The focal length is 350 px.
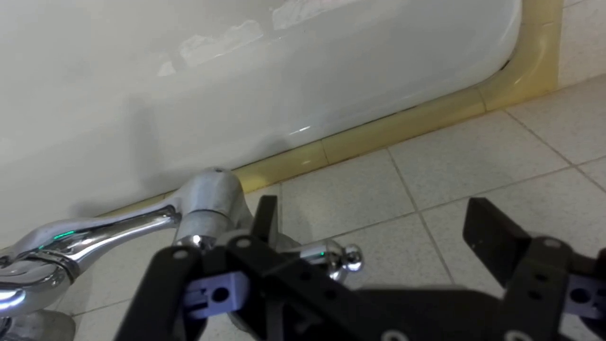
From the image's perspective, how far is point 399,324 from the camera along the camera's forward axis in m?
0.073

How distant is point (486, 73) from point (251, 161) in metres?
0.238

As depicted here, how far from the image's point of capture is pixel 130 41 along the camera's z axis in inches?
11.45

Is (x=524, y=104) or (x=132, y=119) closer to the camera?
(x=524, y=104)

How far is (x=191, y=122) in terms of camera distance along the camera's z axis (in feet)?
1.106

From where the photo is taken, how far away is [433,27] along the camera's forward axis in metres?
0.306

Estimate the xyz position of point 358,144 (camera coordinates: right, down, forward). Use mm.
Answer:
(50, -26, 331)

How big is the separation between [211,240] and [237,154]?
0.204m

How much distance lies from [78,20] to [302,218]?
0.792 feet

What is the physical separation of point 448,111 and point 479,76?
0.044m

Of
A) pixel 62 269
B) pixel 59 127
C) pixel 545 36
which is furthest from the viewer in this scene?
pixel 59 127

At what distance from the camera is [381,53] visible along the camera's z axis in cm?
31.2

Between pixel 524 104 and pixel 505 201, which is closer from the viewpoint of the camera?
pixel 505 201

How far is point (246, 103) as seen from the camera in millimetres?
329

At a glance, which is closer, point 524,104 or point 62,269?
point 62,269

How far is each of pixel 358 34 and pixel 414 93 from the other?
7.8cm

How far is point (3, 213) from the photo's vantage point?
1.270 ft

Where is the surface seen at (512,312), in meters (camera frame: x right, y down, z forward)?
(0.045, 0.031, 0.076)

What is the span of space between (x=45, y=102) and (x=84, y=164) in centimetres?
6.9

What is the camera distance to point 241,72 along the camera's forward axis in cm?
31.1

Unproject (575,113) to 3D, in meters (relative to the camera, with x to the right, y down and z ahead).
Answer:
(0.217, -0.047, 0.279)

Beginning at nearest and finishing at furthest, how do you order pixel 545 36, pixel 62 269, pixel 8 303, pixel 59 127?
pixel 8 303
pixel 62 269
pixel 545 36
pixel 59 127

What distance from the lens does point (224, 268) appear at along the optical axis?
0.366 feet
